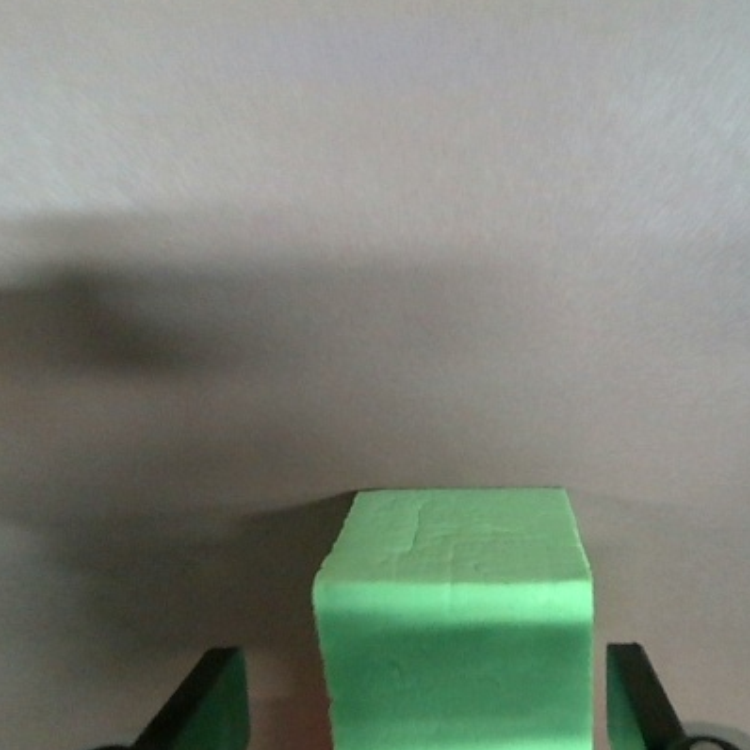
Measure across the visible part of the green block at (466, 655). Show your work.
Real span ≈ 5.5 cm
Opposite edges: (323, 655), (590, 655)
Apparent span = 590 - 323 = 267 px
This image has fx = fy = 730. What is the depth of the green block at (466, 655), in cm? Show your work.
Depth = focal length · real span / apparent span = 730 · 5.5 / 267 = 15.0 cm
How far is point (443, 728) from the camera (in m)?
0.154
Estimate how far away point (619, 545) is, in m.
0.210
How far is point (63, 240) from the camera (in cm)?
19.4
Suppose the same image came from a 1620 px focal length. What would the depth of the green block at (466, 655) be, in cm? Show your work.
Depth = focal length · real span / apparent span = 1620 · 5.5 / 267 = 33.4 cm
